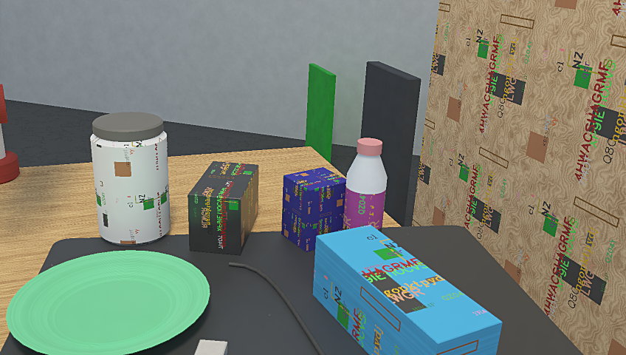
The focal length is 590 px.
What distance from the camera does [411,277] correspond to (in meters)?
0.551

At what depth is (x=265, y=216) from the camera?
0.839m

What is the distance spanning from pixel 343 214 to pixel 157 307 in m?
0.265

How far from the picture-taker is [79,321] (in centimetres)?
57.8

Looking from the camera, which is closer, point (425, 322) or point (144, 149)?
point (425, 322)

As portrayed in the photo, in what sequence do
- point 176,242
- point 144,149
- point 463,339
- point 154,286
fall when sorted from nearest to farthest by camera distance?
point 463,339 → point 154,286 → point 144,149 → point 176,242

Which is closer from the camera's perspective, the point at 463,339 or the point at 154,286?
the point at 463,339

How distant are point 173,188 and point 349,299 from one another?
43.7 cm

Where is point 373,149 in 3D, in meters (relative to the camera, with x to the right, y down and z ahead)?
(0.071, -0.034, 0.695)

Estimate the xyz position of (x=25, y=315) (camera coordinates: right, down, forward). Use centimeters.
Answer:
(-27.8, 13.3, 56.5)

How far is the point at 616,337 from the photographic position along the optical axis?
81.7 cm

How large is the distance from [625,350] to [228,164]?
1.972 ft

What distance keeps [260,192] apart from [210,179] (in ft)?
0.585

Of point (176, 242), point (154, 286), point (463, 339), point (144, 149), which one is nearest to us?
point (463, 339)

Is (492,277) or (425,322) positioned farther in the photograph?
(492,277)

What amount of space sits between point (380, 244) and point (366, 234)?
2.4 centimetres

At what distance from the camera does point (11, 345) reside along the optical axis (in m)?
0.545

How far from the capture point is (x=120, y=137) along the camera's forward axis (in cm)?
67.8

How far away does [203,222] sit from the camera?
71.1 cm

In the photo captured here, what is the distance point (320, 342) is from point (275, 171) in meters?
0.471

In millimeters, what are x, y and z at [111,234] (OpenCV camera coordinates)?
(-248, 70, 723)

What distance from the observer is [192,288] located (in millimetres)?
624

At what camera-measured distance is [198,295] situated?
23.97 inches
